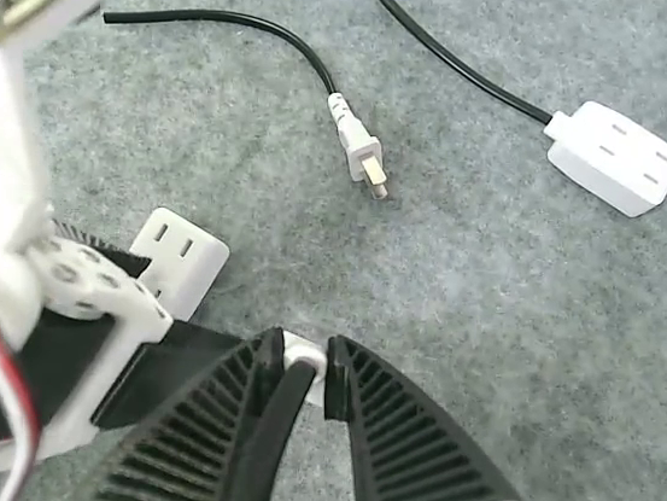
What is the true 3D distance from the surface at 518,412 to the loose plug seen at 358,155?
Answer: ~12.2 centimetres
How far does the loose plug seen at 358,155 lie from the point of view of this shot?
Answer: ~22.4 centimetres
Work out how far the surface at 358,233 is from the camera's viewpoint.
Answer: ~23.4 centimetres
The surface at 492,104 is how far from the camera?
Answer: ~25.7 centimetres
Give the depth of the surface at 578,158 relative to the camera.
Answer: ~23.5 centimetres
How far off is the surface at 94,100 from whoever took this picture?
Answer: ~24.6 centimetres
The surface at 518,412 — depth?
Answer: ~21.5 centimetres
